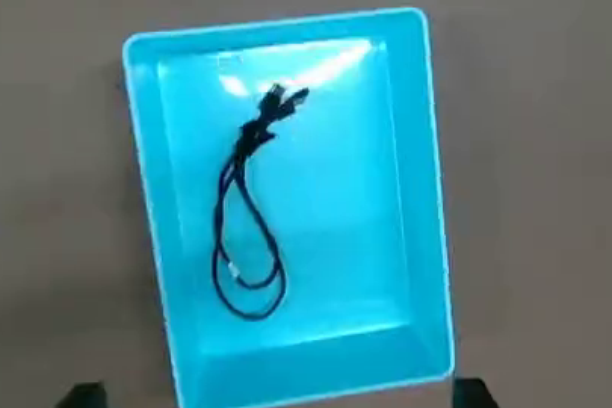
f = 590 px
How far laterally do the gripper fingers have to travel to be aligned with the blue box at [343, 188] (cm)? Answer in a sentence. To be in line with the blue box at [343, 188], the fingertips should slide 3.3 centimetres to the right.
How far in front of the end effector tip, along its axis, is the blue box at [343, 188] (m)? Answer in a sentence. In the pointing direction, the distance still to close between the jaws and the blue box at [343, 188] is 0.431 metres.
